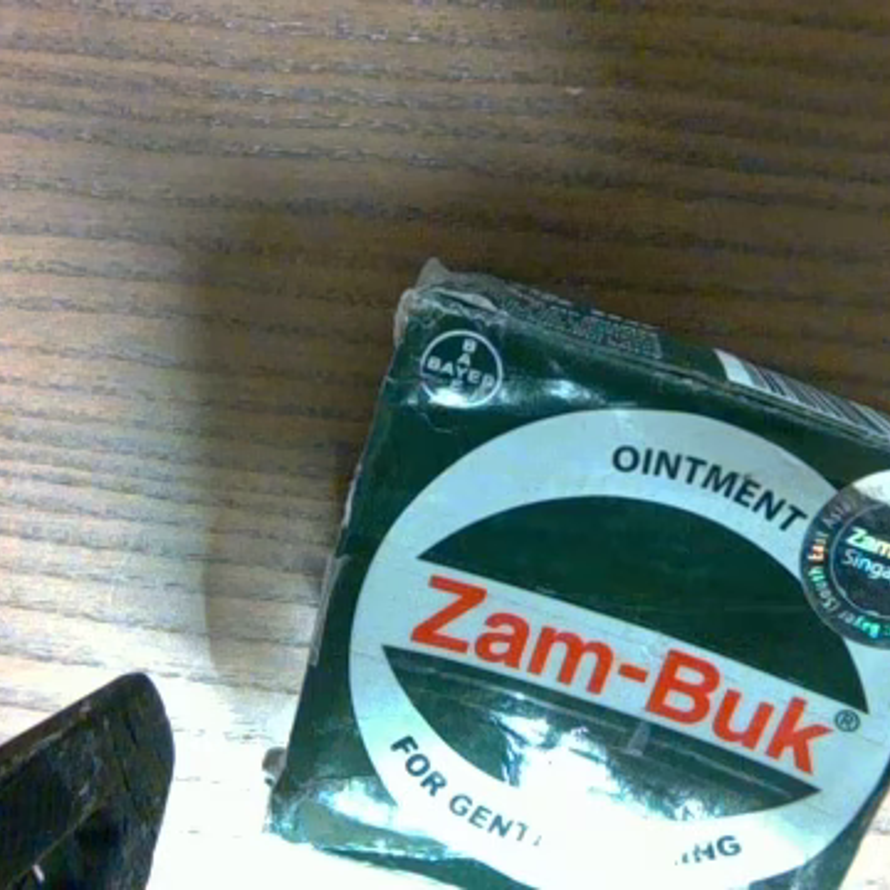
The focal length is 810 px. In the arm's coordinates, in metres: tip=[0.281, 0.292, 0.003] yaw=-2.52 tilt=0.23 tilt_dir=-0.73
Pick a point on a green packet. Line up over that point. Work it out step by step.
Green packet: pixel (673, 557)
Where the gripper would land: (557, 735)
Error right in the picture ≈ 0.012 m
Error up in the picture ≈ 0.026 m
Picture right, in the arm's axes = (cos(yaw), sin(yaw)) = (cos(-2.52), sin(-2.52)) = (-0.813, -0.582)
Picture up, in the arm's axes = (-sin(yaw), cos(yaw)) = (0.582, -0.813)
Move = error right × picture right + error up × picture up = 0.012 × (-0.813, -0.582) + 0.026 × (0.582, -0.813) = (0.005, -0.028) m
New position = tip + move = (0.281, 0.292) + (0.005, -0.028) = (0.286, 0.264) m
Length of the move = √(0.005² + (-0.028)²) = 0.028 m
Lined up already (within 0.02 m)? 0.028 ≥ 0.02, so no
